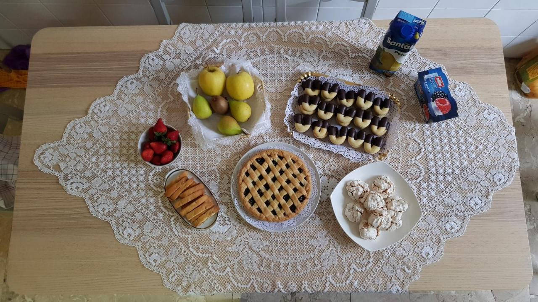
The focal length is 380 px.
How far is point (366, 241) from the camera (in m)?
1.042
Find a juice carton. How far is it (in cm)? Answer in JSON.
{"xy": [397, 43], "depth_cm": 100.8}
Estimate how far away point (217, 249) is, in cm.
106.0
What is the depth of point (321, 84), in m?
1.120
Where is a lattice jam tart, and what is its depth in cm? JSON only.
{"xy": [274, 185], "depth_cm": 106.6}
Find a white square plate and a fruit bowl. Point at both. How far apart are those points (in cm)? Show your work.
White square plate: pixel (399, 191), depth ≈ 107.2 cm
Fruit bowl: pixel (210, 123), depth ≈ 110.9 cm
Gap in the image plane ≈ 57.5 cm
Depth gap = 110.9 - 107.2 = 3.7 cm
Total distance = √(gap in the image plane² + depth gap²) = √(57.5² + 3.7²) = 57.6 cm
